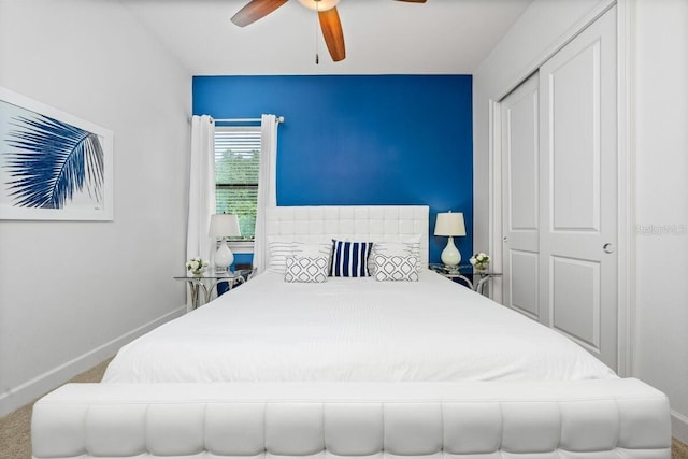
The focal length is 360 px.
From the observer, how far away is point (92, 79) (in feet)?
8.33

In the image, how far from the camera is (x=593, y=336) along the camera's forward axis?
2250 millimetres

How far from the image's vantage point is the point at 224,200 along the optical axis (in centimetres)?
403

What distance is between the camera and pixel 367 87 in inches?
154

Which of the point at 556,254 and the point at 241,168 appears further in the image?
the point at 241,168

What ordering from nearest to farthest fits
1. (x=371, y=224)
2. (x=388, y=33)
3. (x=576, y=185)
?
(x=576, y=185), (x=388, y=33), (x=371, y=224)

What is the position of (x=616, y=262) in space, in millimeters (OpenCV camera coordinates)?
(1531, 187, 2021)

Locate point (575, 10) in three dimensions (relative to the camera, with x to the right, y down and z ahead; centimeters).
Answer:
(149, -141, 231)

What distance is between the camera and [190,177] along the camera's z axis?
383 cm

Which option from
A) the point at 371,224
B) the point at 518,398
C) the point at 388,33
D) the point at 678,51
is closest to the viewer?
the point at 518,398

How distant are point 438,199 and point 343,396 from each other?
10.0ft

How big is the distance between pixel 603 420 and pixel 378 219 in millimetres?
2677

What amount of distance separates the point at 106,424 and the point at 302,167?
307cm

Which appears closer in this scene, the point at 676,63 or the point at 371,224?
the point at 676,63

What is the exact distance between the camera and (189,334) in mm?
1457

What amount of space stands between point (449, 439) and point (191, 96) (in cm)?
406

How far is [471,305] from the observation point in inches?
75.2

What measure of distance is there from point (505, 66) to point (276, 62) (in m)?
2.18

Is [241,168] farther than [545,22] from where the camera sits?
Yes

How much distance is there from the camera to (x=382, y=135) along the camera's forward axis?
3.92 m

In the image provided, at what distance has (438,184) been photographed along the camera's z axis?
3.94 metres

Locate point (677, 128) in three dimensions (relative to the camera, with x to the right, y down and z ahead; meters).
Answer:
(1.57, -0.47, 1.69)

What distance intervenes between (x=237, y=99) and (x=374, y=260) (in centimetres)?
236
